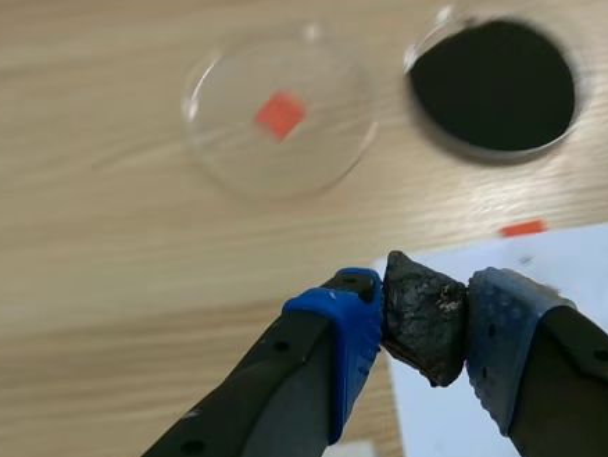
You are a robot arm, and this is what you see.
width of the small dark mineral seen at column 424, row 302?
About 0.021 m
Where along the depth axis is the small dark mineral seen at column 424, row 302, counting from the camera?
About 0.142 m
